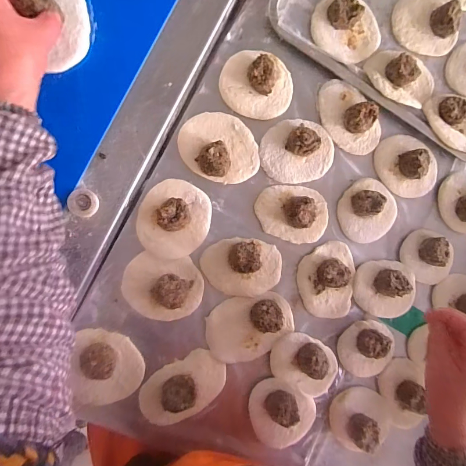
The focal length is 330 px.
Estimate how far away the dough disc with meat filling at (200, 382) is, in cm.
40.9
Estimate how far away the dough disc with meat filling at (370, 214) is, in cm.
46.3
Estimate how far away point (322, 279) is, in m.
0.440
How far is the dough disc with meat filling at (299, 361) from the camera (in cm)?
43.9
